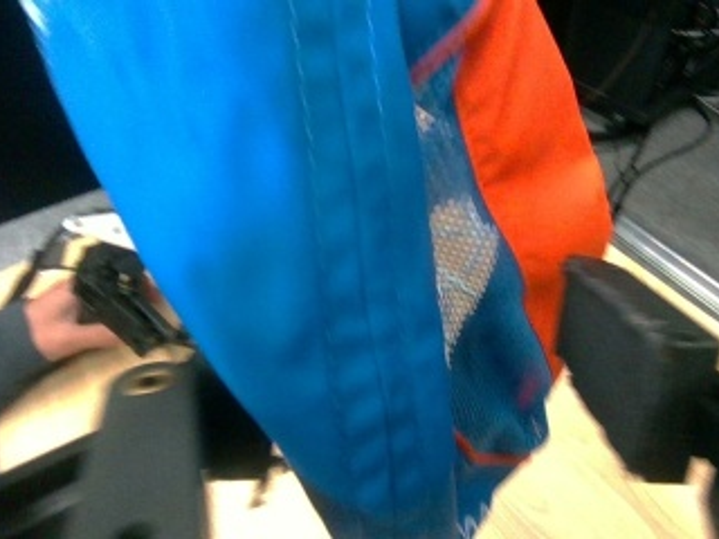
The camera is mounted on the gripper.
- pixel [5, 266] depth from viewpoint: 147.6 centimeters
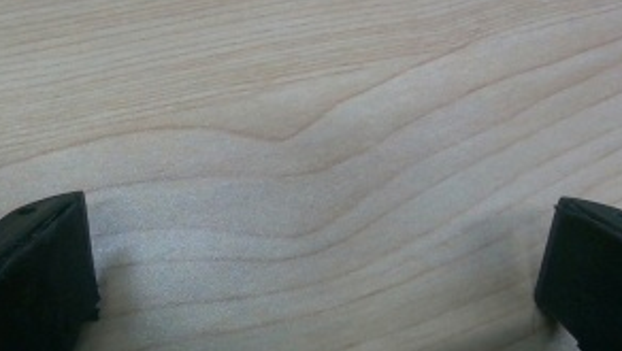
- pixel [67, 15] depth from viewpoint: 13.1 centimeters
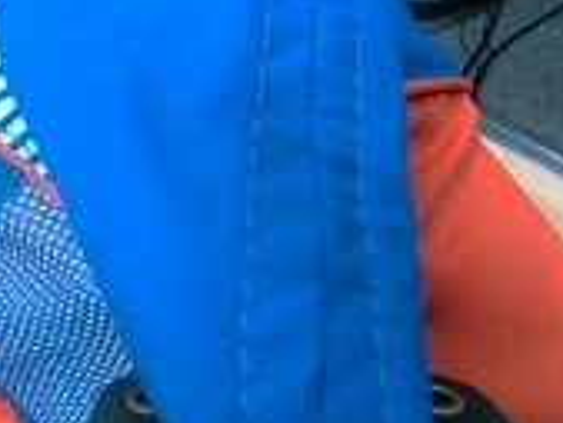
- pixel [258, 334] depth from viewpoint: 6.9 centimeters
